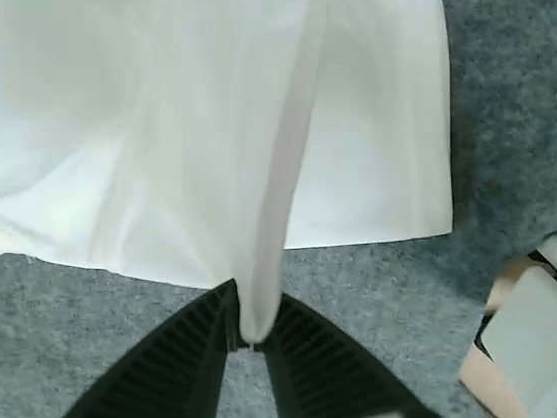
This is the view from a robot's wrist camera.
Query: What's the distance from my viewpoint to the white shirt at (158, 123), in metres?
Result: approximately 0.184 m
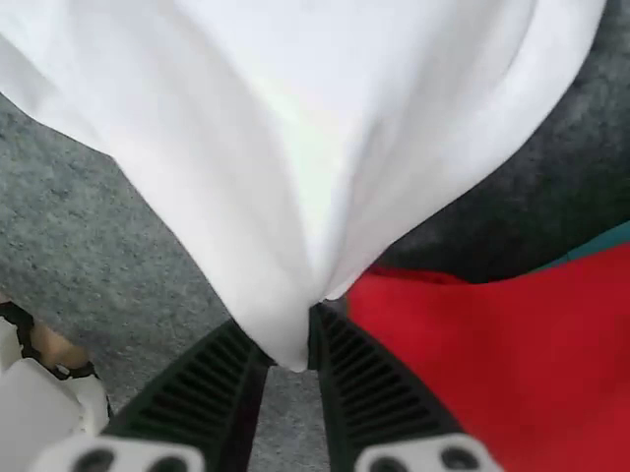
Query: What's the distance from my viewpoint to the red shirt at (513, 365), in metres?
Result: approximately 0.143 m
